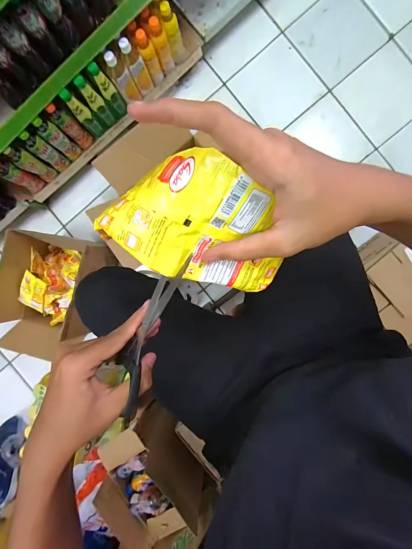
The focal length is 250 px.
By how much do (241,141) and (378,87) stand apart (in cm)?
127.9

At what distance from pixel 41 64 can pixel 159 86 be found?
416 mm

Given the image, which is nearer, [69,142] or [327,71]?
[69,142]

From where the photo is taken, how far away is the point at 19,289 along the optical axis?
0.94 metres

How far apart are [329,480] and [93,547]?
1.40m

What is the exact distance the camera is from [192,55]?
3.182ft

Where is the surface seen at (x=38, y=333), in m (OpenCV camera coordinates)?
(-0.667, 0.236, 1.012)

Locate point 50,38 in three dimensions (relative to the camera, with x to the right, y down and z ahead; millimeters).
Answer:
(-407, -618, 665)

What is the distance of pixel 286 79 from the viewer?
3.651 ft

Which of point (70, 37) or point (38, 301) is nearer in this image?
point (70, 37)

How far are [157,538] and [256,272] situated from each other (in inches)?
38.58

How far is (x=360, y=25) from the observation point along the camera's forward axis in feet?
3.34

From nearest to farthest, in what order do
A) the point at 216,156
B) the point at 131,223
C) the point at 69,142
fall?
the point at 216,156
the point at 131,223
the point at 69,142

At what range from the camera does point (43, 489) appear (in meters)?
0.23

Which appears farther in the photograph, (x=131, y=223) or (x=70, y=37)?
(x=70, y=37)

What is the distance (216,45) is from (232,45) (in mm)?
69

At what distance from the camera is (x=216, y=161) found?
16.7cm

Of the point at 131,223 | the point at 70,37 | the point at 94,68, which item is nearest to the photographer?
the point at 131,223

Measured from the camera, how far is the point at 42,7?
23.71 inches

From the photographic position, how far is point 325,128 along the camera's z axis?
3.524ft

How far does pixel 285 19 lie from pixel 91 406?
1.43 m

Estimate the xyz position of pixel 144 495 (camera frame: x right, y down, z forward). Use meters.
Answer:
(-0.182, 0.650, 0.746)

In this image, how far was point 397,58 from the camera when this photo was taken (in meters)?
1.00
